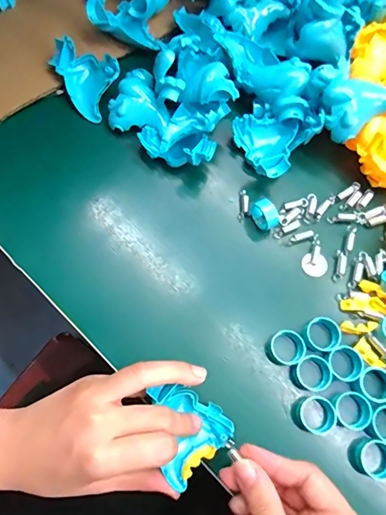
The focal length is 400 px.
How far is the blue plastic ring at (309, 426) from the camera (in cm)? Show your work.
Edges: (292, 415), (336, 415)
Real size ≈ 3.3 cm
Size in the image = 336 − 292 = 44 px
Distance = focal length × real size / size in the image = 400 × 3.3 / 44 = 30.0 cm
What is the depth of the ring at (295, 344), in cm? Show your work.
Edges: (266, 347), (306, 347)
Real size ≈ 3.1 cm
Size in the image = 306 − 266 = 40 px
Distance = focal length × real size / size in the image = 400 × 3.1 / 40 = 31.0 cm
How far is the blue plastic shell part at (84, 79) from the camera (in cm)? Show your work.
Edges: (55, 43), (120, 72)
Real size ≈ 6.7 cm
Size in the image = √((120 − 55)² + (72 − 43)²) = 71 px
Distance = focal length × real size / size in the image = 400 × 6.7 / 71 = 37.7 cm
